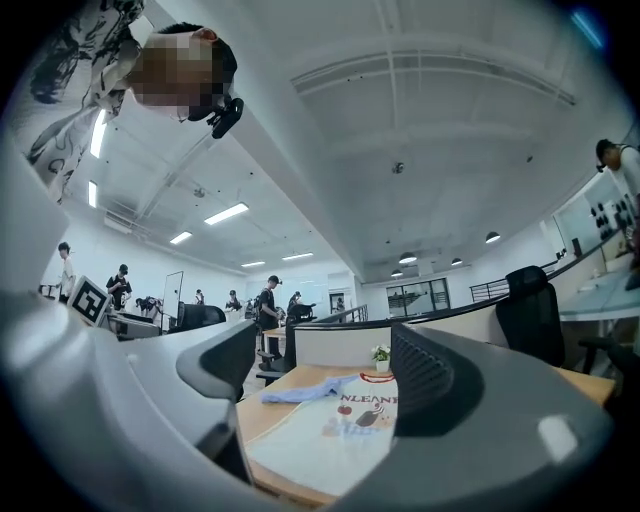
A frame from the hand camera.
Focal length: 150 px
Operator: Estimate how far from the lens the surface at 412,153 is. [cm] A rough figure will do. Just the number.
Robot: 233
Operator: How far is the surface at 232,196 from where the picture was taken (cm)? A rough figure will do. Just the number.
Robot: 338
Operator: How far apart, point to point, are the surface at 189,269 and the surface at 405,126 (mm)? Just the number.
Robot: 7335
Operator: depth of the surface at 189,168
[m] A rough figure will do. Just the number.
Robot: 2.31
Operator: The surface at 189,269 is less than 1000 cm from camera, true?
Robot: yes
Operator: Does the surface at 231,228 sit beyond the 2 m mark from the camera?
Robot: yes
